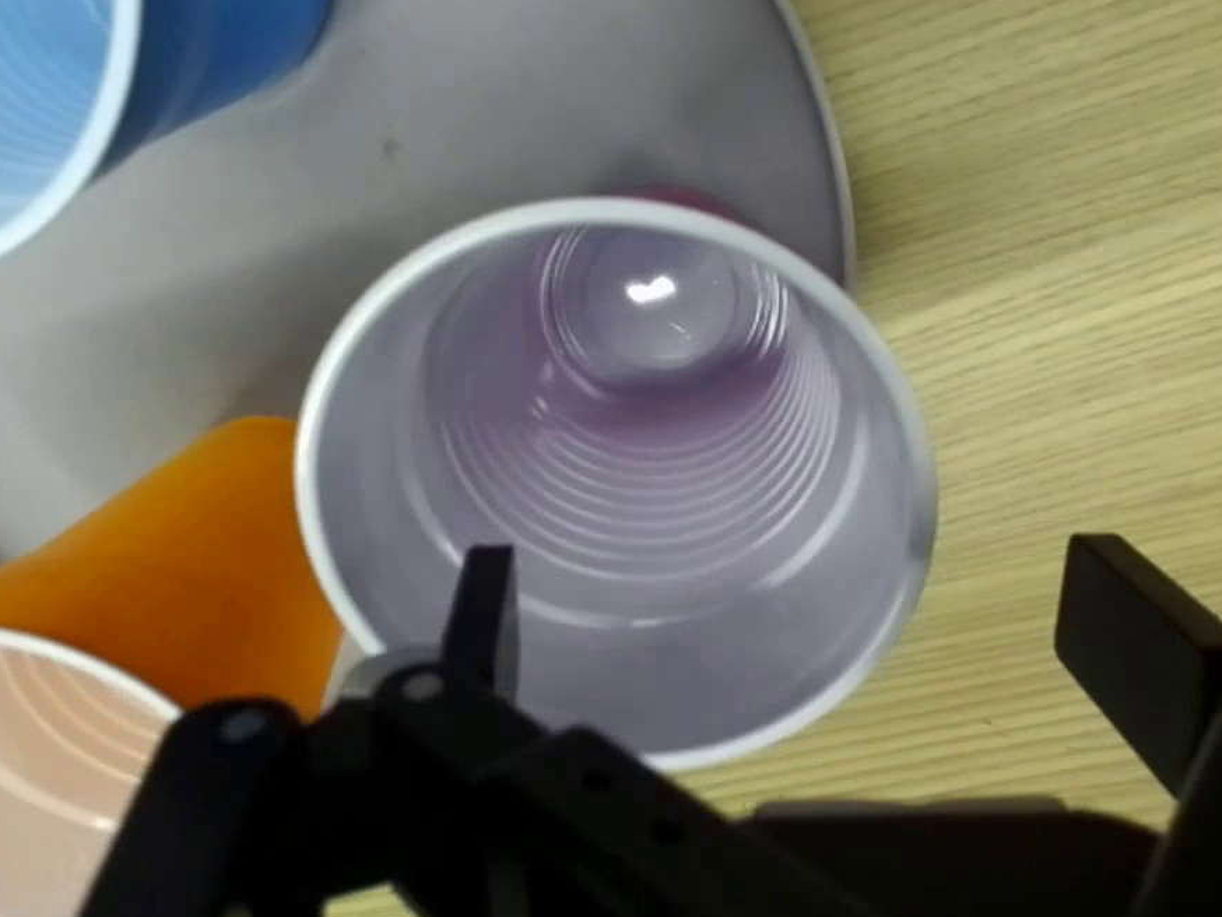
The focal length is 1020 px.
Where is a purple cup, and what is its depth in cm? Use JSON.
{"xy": [617, 480], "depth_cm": 23.7}
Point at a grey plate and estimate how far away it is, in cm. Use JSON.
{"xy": [477, 102], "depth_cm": 24.0}
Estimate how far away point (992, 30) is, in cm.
22.5
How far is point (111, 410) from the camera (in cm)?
28.3
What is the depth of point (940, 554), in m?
0.28
